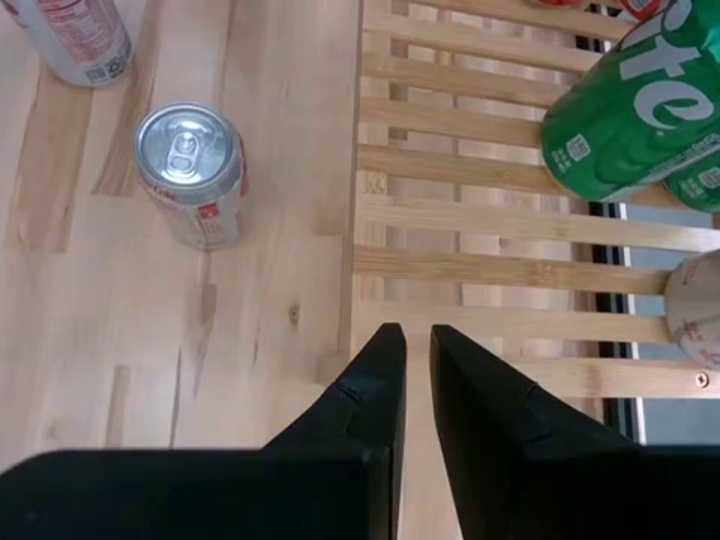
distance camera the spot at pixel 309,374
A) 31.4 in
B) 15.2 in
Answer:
B
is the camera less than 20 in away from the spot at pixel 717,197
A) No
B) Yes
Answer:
B
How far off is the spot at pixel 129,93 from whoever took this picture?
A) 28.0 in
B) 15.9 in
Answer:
B
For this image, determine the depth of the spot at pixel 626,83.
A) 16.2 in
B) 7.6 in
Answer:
B
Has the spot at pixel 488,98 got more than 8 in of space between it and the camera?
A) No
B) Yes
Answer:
B
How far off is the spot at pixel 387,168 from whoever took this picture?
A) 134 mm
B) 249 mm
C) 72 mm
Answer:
B
